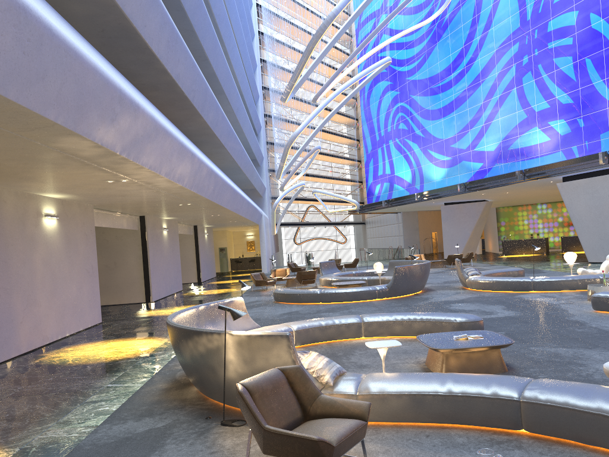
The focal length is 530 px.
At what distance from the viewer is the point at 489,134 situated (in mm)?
30453

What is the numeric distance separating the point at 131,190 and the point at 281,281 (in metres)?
15.2

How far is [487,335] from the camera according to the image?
7.48 meters

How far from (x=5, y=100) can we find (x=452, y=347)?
19.1ft

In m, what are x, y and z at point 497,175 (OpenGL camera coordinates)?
(10.11, 3.73, -27.61)

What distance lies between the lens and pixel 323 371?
5450 millimetres

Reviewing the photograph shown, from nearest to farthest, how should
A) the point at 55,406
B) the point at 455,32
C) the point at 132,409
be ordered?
1. the point at 132,409
2. the point at 55,406
3. the point at 455,32

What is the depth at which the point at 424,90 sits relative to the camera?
120 feet

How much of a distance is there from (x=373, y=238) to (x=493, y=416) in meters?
57.7

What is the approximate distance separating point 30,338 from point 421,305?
9463 mm

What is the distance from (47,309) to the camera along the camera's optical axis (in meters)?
12.2

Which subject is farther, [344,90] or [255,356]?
[344,90]

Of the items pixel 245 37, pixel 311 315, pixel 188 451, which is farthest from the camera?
pixel 245 37

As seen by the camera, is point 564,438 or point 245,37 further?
point 245,37

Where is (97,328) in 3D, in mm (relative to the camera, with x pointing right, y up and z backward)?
(-5565, -2214, -14194)

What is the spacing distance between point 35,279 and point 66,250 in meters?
1.82

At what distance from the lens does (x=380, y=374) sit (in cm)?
564

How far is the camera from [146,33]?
10028mm

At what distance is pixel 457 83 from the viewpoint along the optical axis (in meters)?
33.0

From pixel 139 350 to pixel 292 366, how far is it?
21.5 ft

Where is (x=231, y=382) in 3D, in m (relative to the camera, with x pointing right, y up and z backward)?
(-0.81, -1.52, -5.86)

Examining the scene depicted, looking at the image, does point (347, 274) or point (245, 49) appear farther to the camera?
point (245, 49)

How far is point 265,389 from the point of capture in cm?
449
